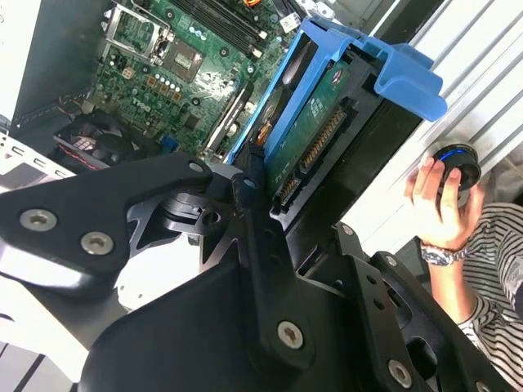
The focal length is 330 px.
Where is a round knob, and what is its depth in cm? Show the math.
Position in the image: (458, 159)
Endpoints: (452, 145), (465, 191)
Apparent size = sqrt((465 - 452)^2 + (191 - 145)^2) = 48 px
Actual size ≈ 6.5 cm
Depth = focal length * actual size / apparent size = 330 * 6.5 / 48 = 44.7 cm
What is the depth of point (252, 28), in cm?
37.5
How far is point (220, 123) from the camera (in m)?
0.38
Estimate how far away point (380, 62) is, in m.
0.10
